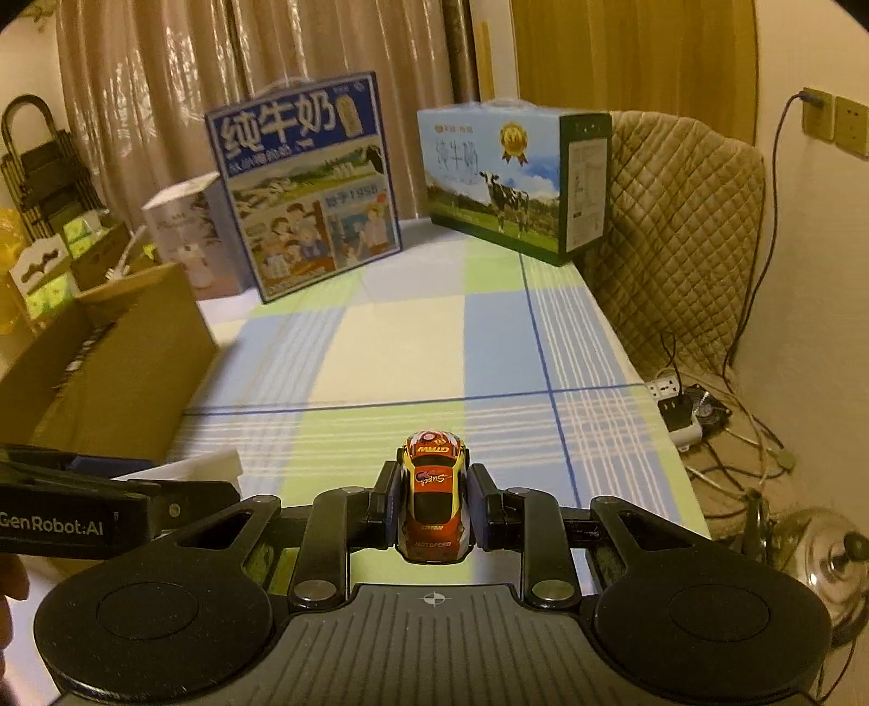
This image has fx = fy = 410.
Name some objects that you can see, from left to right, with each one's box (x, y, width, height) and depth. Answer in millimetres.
brown cardboard box: [0, 263, 217, 199]; 290 mm
white box: [142, 172, 112, 127]; 484 mm
blue milk carton box: [206, 72, 195, 230]; 455 mm
green milk carton box: [418, 104, 194, 161]; 464 mm
beige quilted chair: [577, 111, 188, 269]; 645 mm
white power strip: [646, 374, 56, 77]; 664 mm

